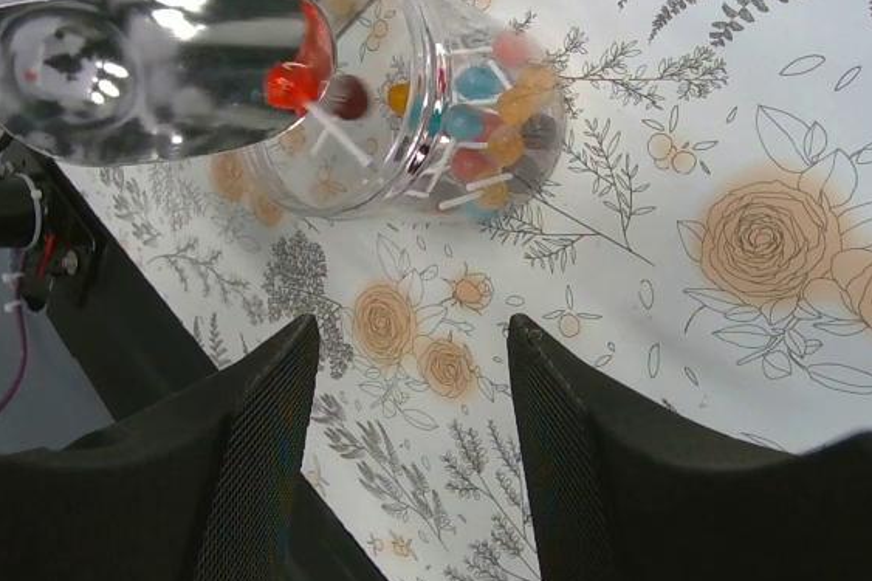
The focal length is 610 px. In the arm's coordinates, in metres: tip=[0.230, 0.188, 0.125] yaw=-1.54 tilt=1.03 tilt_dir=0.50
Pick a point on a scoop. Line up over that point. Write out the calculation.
Scoop: at (101, 72)
Spot straight below the gripper: (587, 297)
Offset right in the picture ≈ -0.082 m
Offset up in the picture ≈ 0.069 m
Picture right, in the arm's axes = (cos(yaw), sin(yaw)) = (cos(-1.54), sin(-1.54)) = (0.031, -1.000)
Picture up, in the arm's axes = (-sin(yaw), cos(yaw)) = (1.000, 0.031)
Move = offset right × picture right + offset up × picture up = -0.082 × (0.031, -1.000) + 0.069 × (1.000, 0.031) = (0.066, 0.084) m
New position = tip + move = (0.230, 0.188) + (0.066, 0.084) = (0.296, 0.272) m
Length of the move = √(0.066² + 0.084²) = 0.107 m
Lined up already (within 0.02 m)? 0.107 ≥ 0.02, so no
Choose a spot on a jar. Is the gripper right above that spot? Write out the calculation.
Jar: at (456, 132)
Spot straight below the gripper: (587, 297)
Offset right in the picture ≈ -0.013 m
Offset up in the picture ≈ 0.054 m
Picture right, in the arm's axes = (cos(yaw), sin(yaw)) = (cos(-1.54), sin(-1.54)) = (0.031, -1.000)
Picture up, in the arm's axes = (-sin(yaw), cos(yaw)) = (1.000, 0.031)
Move = offset right × picture right + offset up × picture up = -0.013 × (0.031, -1.000) + 0.054 × (1.000, 0.031) = (0.054, 0.015) m
New position = tip + move = (0.230, 0.188) + (0.054, 0.015) = (0.284, 0.203) m
Length of the move = √(0.054² + 0.015²) = 0.056 m
Lined up (within 0.02 m)? 0.056 ≥ 0.02, so no
